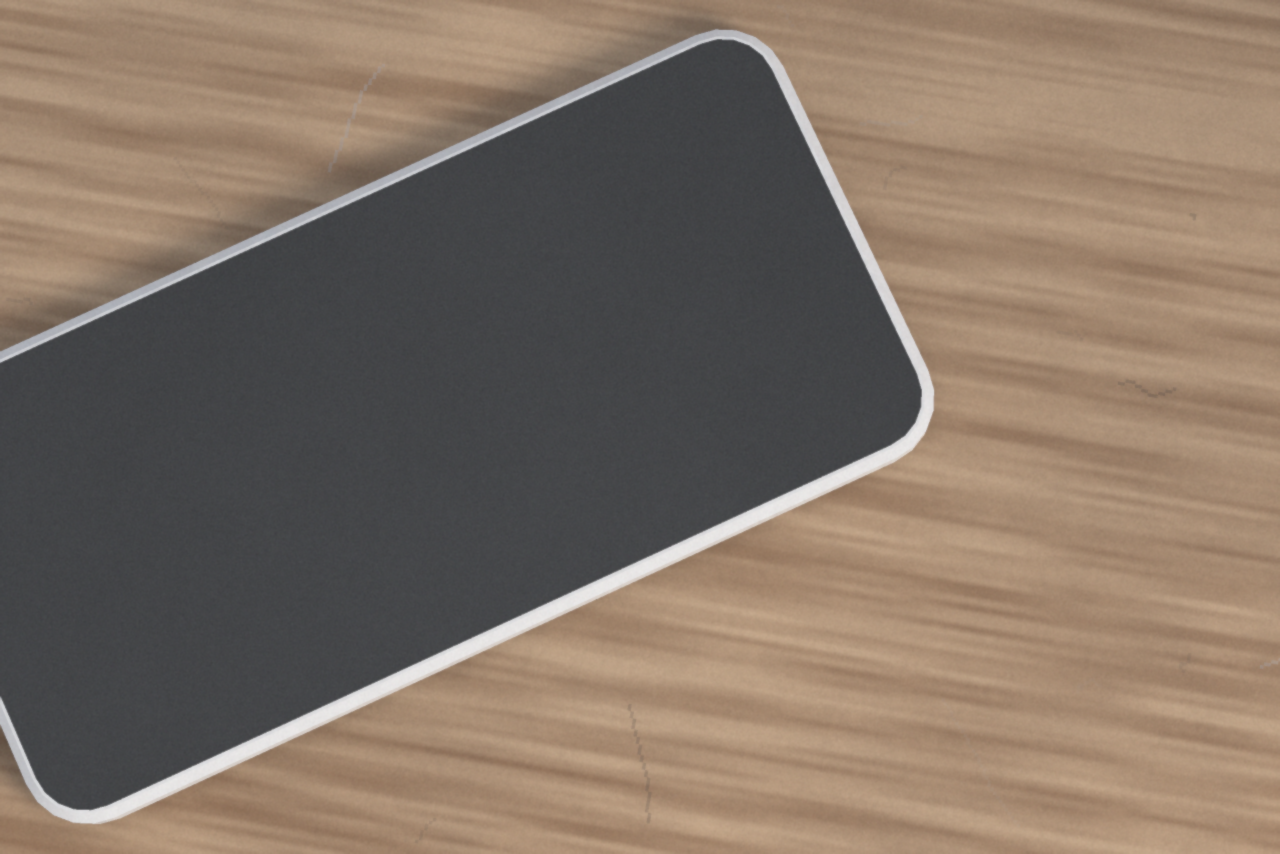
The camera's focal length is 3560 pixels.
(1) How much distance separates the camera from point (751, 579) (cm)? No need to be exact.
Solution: approximately 57cm
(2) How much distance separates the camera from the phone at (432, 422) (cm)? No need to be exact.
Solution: approximately 57cm
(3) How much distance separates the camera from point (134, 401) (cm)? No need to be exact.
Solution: approximately 57cm
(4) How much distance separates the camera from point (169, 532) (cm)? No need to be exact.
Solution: approximately 57cm
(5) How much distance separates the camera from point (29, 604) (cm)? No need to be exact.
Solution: approximately 56cm
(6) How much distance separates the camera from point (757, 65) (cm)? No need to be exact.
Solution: approximately 57cm
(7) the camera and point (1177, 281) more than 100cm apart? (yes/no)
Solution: no
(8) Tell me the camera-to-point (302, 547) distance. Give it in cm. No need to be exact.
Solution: approximately 57cm
